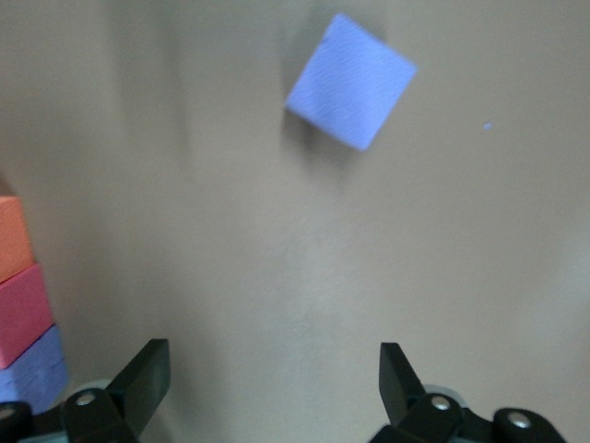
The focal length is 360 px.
Forward distance along the tool axis, fingertips to the orange block @ 15,245? Reply in plain English. -> Ignoring sideways offset, the orange block @ 15,245 is ahead of the fingertips along the gripper's axis by 12.1 cm.
need to line the fingers up with the orange block @ 15,245, which way, left or right? Reply in plain English. -> Horizontally, the orange block @ 15,245 is offset from the gripper to the left.
Test item: indicate whether the purple block @ 35,378 is located left or right of the gripper. Reply in plain English. -> The side of the gripper that the purple block @ 35,378 is on is the left.
From the wrist camera view, how far is the red block @ 25,311 from the fingertips? Reply in plain English. -> The separation between the fingertips and the red block @ 25,311 measures 24.7 cm.
How far to go forward till I'm level with the purple block @ 35,378? Reply in plain English. -> To be level with the purple block @ 35,378, the gripper must still advance 13.0 cm.
Need the vertical delta between the gripper's pointing axis and the orange block @ 15,245 in end-effector coordinates. Reply in plain English. -> According to the wrist camera, the orange block @ 15,245 sits relative to the claw's center line at 3.6 cm up.
